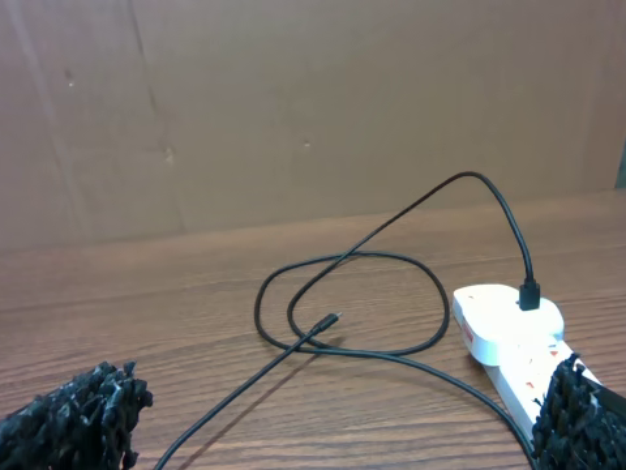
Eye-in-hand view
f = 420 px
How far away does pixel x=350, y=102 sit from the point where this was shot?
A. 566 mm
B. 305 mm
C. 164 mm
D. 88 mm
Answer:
A
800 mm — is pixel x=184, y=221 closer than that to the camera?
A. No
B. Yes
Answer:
B
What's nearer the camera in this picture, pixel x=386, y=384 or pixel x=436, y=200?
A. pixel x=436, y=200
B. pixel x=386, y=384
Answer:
B
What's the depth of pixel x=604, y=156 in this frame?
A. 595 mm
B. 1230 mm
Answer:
A
